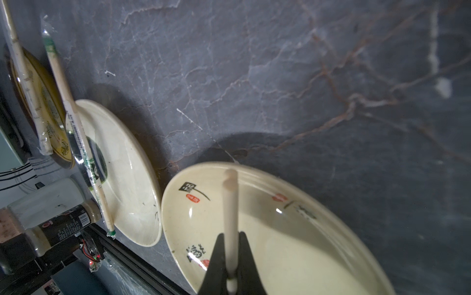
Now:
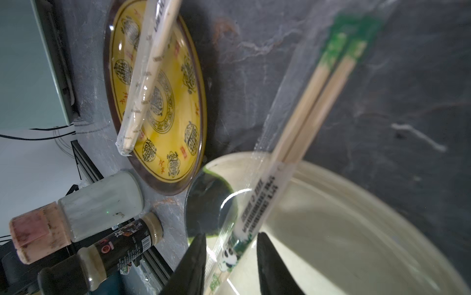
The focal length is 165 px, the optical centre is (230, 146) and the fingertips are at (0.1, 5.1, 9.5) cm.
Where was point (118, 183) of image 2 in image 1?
[59, 185]
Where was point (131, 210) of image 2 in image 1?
[72, 202]
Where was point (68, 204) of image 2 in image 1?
[14, 205]
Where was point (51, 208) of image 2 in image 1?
[1, 210]
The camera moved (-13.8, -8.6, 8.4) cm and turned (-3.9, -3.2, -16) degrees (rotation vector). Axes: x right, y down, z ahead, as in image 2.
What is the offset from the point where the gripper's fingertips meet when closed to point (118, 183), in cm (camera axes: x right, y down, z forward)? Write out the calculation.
Match in image 1: (59, 185)
Lens distortion: small
Corrected for the turn = (59, 185) rotated by (3.9, 3.2, 16) degrees = (75, 127)
Parallax in y = 127 − 183 = -56 px
Pixels from centre = 127 − 146 = -19 px
Depth = (focal length × move down − pixels from centre × move ahead) ÷ parallax = (165 × (-8.6) − (-19) × 8.4) ÷ (-56) = (-1419 − (-159.6)) ÷ (-56) = -1259.4 ÷ (-56) = 22.5 cm
Right of the camera ≈ -15.4 cm
Down from the camera ≈ 4.6 cm
Offset = (right, down, depth) − fingertips = (-15.4, 4.6, 22.5) − (0.1, 5.1, 9.5) = (-15.5, -0.5, 13.0) cm
Is that point where the fingertips would close? no
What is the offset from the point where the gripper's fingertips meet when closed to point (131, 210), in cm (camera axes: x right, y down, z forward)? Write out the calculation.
Match in image 1: (72, 202)
Lens distortion: small
Corrected for the turn = (72, 202) rotated by (3.9, 3.2, 16) degrees = (83, 146)
Parallax in y = 146 − 210 = -64 px
Pixels from centre = 146 − 146 = 0 px
Depth = (focal length × move down − pixels from centre × move ahead) ÷ parallax = (165 × (-8.6) − 0 × 8.4) ÷ (-64) = (-1419 − 0) ÷ (-64) = -1419 ÷ (-64) = 22.2 cm
Right of the camera ≈ -13.4 cm
Down from the camera ≈ 8.0 cm
Offset = (right, down, depth) − fingertips = (-13.4, 8.0, 22.2) − (0.1, 5.1, 9.5) = (-13.5, 2.9, 12.7) cm
Is that point where the fingertips would close? no
